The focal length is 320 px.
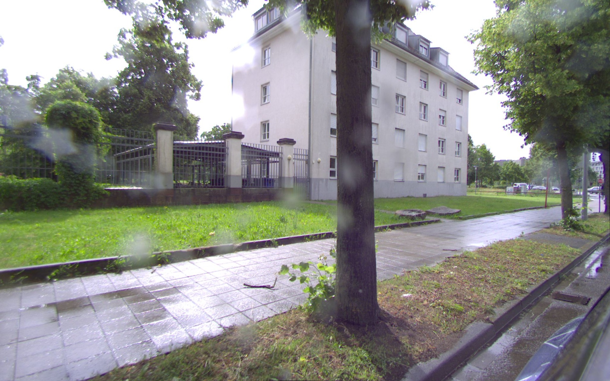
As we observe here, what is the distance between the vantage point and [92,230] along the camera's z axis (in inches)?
294

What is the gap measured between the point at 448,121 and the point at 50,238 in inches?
1287

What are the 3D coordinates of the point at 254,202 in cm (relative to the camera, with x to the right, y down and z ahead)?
(-239, 77, 1621)

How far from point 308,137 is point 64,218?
44.1 feet

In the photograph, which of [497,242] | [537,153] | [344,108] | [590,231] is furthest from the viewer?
[537,153]

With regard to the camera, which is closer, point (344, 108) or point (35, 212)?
point (344, 108)

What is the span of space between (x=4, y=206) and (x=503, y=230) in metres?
16.0

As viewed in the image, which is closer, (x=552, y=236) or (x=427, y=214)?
(x=552, y=236)

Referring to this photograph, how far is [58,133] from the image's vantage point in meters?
11.5

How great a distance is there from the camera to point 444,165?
30.9 metres

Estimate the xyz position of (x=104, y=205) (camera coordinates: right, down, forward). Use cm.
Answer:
(-765, 69, 1224)

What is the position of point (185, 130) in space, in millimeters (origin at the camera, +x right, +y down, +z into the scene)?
(-11379, -5362, 31137)

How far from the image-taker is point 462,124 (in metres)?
33.7

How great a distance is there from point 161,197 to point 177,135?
1688 cm

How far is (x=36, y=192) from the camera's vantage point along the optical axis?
10.8m

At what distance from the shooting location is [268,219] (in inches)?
372

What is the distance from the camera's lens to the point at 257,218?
32.4ft

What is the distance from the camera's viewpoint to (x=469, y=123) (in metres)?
34.6

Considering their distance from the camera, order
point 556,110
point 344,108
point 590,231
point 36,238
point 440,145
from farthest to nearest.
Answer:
point 440,145 → point 590,231 → point 556,110 → point 36,238 → point 344,108

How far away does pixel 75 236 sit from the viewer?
21.7ft

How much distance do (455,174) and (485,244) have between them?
28.0m

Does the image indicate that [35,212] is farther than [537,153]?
No

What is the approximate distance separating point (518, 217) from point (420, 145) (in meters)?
15.4
